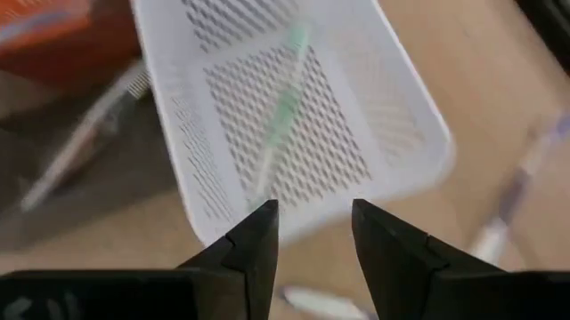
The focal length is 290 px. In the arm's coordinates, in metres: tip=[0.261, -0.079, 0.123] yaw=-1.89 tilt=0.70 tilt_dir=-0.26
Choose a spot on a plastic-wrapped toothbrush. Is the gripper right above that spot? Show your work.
Plastic-wrapped toothbrush: pixel (297, 41)
Where the gripper would land: (307, 236)
Gap right in the picture ≈ -0.005 m
Gap up in the picture ≈ 0.175 m
Picture right, in the arm's axes = (cos(yaw), sin(yaw)) = (cos(-1.89), sin(-1.89)) = (-0.314, -0.949)
Picture up, in the arm's axes = (-sin(yaw), cos(yaw)) = (0.949, -0.314)
Move = gap right × picture right + gap up × picture up = -0.005 × (-0.314, -0.949) + 0.175 × (0.949, -0.314) = (0.168, -0.050) m
Goal = tip + move = (0.261, -0.079) + (0.168, -0.050) = (0.429, -0.129) m
Length of the move = √(0.168² + (-0.050)²) = 0.175 m
Lined up (within 0.02 m)? 0.175 ≥ 0.02, so no
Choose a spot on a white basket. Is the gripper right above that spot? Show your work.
White basket: pixel (369, 146)
Where the gripper would land: (307, 236)
Gap right in the picture ≈ 0.051 m
Gap up in the picture ≈ 0.072 m
Picture right, in the arm's axes = (cos(yaw), sin(yaw)) = (cos(-1.89), sin(-1.89)) = (-0.314, -0.949)
Picture up, in the arm's axes = (-sin(yaw), cos(yaw)) = (0.949, -0.314)
Move = gap right × picture right + gap up × picture up = 0.051 × (-0.314, -0.949) + 0.072 × (0.949, -0.314) = (0.052, -0.071) m
Goal = tip + move = (0.261, -0.079) + (0.052, -0.071) = (0.313, -0.150) m
Length of the move = √(0.052² + (-0.071)²) = 0.088 m
Lined up (within 0.02 m)? 0.088 ≥ 0.02, so no
